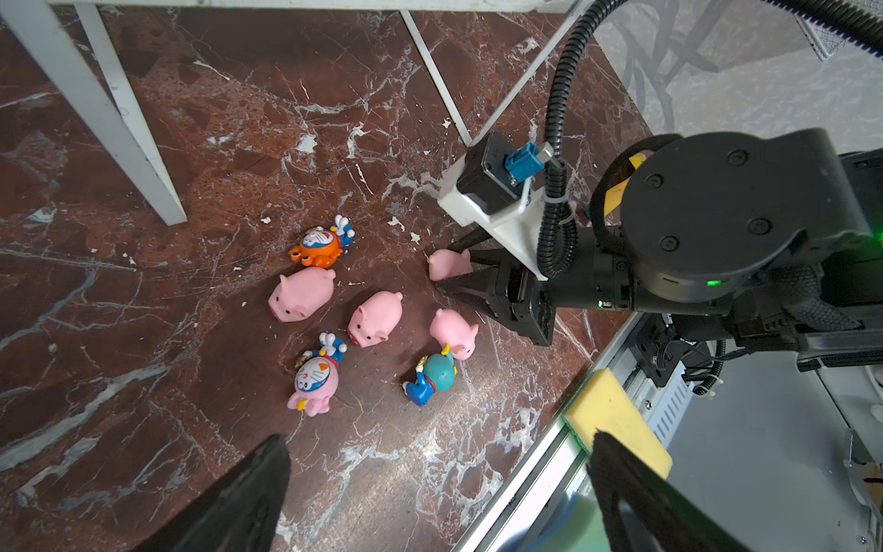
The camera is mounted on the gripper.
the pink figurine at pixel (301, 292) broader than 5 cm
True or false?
False
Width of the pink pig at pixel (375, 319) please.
The pink pig at pixel (375, 319): about 3.2 cm.
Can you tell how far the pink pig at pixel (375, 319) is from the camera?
I'd estimate 24.3 cm.
